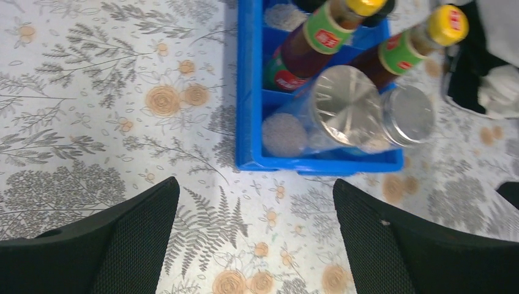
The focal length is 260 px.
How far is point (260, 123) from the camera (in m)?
0.27
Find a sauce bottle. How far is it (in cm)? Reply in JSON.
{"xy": [305, 52], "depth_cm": 26.0}
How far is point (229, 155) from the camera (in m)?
0.34
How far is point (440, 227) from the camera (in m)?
0.08
